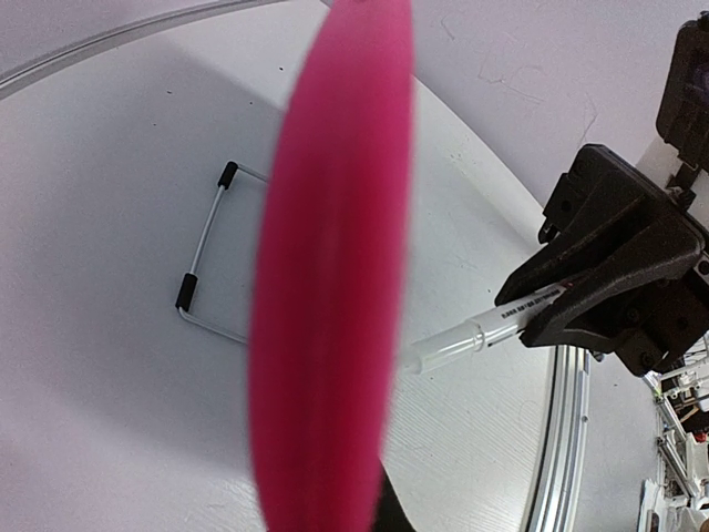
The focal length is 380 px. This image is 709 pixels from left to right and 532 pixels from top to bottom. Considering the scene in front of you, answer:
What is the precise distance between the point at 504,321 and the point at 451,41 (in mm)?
700

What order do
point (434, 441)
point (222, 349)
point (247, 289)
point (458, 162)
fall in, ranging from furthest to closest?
point (458, 162) > point (434, 441) > point (247, 289) > point (222, 349)

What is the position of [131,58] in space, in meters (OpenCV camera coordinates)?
(-0.238, -0.223, 0.333)

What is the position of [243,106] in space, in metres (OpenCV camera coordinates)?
(-0.113, -0.169, 0.387)

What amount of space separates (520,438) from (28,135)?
0.597 m

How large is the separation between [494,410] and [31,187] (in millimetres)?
499

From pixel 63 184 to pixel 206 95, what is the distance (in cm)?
18.7

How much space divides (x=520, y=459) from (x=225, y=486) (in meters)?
0.332

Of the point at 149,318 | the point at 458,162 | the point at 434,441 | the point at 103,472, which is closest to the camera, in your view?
the point at 103,472

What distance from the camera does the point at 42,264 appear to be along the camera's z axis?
0.690ft

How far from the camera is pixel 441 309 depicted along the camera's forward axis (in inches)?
15.85

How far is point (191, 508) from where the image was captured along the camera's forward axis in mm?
195

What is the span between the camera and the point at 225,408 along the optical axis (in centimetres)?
24.2

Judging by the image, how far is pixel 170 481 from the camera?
0.646 ft

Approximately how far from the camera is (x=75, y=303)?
0.215 meters

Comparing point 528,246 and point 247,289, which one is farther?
point 528,246

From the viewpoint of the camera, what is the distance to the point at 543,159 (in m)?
0.691

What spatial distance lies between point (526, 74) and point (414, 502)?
70.7 centimetres

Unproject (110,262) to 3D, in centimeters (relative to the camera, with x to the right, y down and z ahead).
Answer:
(-17.3, 0.2, 24.1)

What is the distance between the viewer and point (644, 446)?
553mm

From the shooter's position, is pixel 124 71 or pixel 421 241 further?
pixel 421 241

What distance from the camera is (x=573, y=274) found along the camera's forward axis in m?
0.112

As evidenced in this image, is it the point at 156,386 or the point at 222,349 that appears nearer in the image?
the point at 156,386
